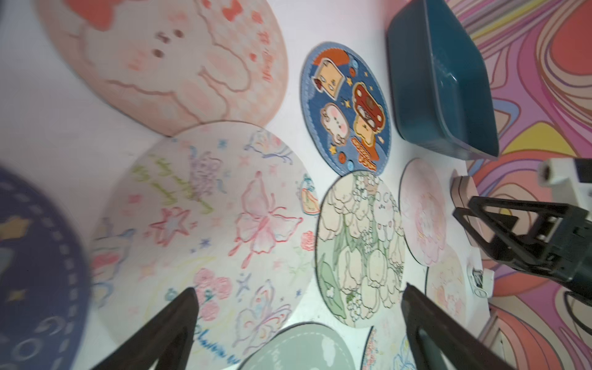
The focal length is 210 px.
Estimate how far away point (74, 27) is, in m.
0.129
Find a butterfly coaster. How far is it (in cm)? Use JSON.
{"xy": [208, 224], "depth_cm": 16.1}
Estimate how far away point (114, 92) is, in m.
0.136
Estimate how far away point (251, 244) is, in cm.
17.9
